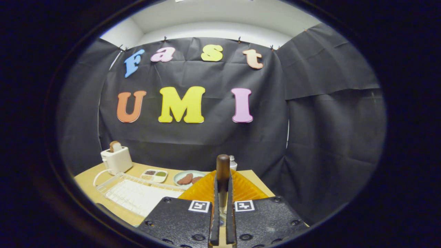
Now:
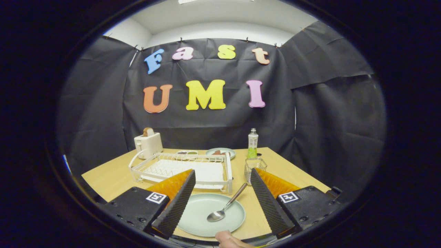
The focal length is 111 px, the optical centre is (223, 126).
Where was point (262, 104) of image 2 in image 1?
[249, 118]
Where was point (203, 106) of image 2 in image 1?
[177, 119]
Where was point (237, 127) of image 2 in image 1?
[217, 146]
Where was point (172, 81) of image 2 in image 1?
[146, 87]
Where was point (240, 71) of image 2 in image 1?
[226, 77]
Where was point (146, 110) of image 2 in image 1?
[119, 119]
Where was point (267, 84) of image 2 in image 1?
[258, 93]
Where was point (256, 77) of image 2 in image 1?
[245, 84]
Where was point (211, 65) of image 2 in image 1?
[192, 68]
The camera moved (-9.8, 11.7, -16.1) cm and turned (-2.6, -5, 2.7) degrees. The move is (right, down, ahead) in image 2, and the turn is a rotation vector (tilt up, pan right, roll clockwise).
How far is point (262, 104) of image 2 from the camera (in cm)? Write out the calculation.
Match in image 1: (249, 118)
Lens distortion: too large to triangulate
Depth by eye ≈ 96.1 cm
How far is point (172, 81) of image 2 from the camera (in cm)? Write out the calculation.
Match in image 1: (146, 87)
Lens distortion: too large to triangulate
Depth by eye ≈ 87.1 cm
